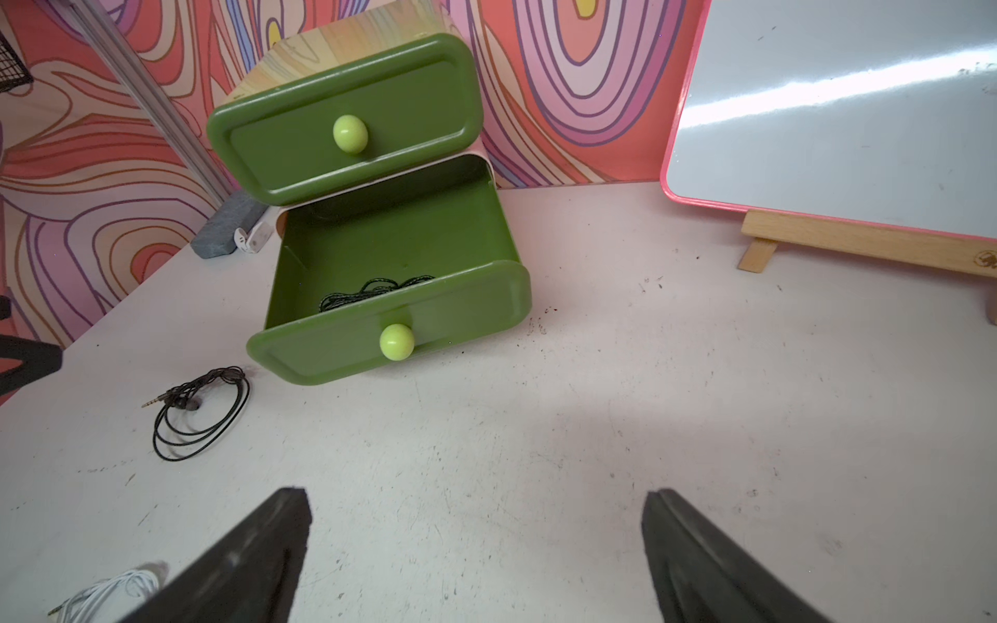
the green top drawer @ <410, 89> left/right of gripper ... left
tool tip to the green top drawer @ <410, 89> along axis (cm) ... 23.9
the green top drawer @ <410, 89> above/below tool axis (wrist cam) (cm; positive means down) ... -10.9
